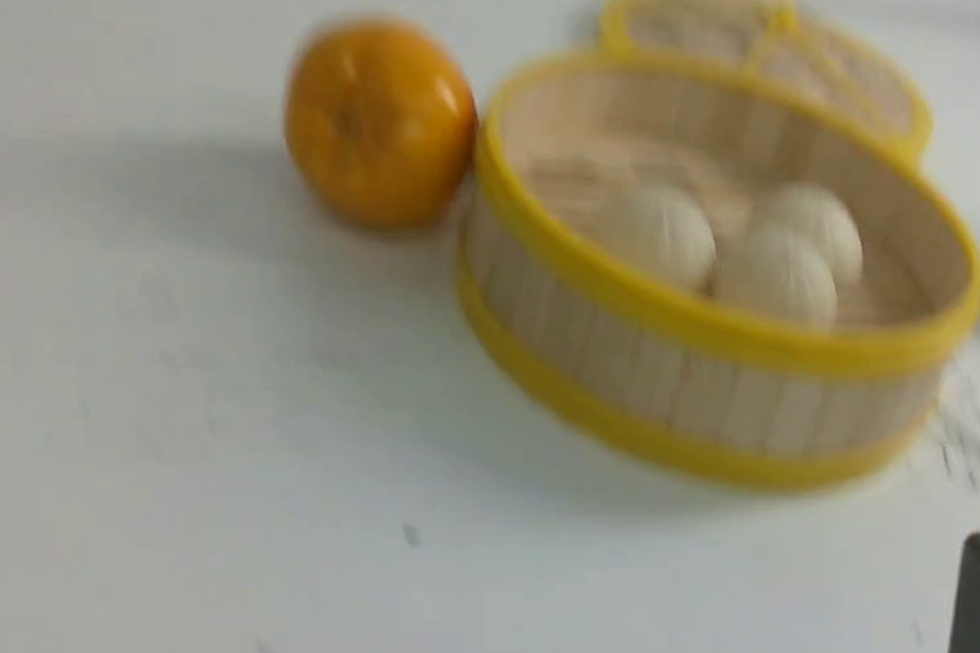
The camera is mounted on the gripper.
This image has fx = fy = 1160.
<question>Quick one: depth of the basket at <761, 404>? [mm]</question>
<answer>428 mm</answer>
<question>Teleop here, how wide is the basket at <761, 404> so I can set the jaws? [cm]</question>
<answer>19.8 cm</answer>
